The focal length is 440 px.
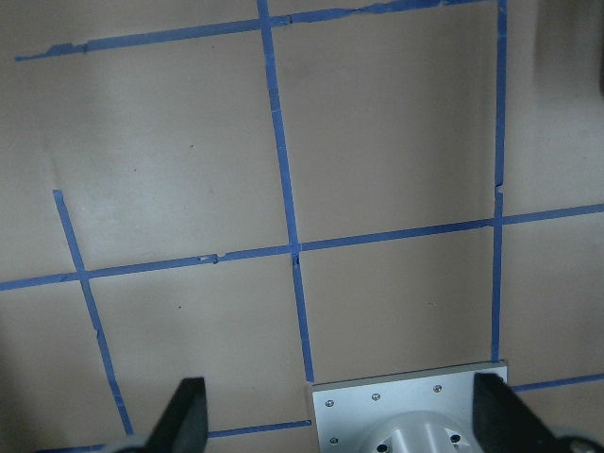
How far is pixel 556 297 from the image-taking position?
0.545 m

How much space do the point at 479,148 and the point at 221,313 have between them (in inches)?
13.90

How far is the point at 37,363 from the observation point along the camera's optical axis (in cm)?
53.9

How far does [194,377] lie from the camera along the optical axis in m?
0.556

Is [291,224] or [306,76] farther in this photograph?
[291,224]

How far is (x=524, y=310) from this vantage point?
1.802 ft

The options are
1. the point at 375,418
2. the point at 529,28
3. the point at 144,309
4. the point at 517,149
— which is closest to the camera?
the point at 529,28

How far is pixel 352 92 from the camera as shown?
0.458 metres

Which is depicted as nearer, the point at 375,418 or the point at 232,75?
the point at 232,75

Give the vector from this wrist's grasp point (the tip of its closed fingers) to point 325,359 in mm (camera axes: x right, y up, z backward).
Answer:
(15, -111, -397)

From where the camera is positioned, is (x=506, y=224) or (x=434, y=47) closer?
(x=434, y=47)

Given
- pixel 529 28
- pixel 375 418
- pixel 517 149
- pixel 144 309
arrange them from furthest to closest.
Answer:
pixel 375 418, pixel 144 309, pixel 517 149, pixel 529 28

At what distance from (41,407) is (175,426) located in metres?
0.566

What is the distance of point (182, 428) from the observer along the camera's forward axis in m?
0.119

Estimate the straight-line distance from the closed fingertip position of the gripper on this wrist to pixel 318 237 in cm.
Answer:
34.8

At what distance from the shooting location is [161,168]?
0.472m

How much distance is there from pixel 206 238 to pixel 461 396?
1.270 ft

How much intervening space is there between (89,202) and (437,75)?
1.300 feet

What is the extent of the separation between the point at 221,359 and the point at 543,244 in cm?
41.5

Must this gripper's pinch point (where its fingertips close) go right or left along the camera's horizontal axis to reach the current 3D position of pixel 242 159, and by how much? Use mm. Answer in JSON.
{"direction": "left", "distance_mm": 78}

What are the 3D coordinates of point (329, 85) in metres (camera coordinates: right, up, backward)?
(0.027, 0.146, -0.454)

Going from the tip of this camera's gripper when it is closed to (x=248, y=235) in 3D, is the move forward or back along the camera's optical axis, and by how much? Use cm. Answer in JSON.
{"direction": "forward", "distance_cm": 34.1}

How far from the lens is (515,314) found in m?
0.551

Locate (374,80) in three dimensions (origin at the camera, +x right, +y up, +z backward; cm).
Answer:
(7.3, 15.1, -45.5)

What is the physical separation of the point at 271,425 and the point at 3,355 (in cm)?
34.5

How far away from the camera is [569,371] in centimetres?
58.1

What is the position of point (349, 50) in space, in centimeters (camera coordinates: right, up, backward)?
(4.6, 17.8, -44.5)
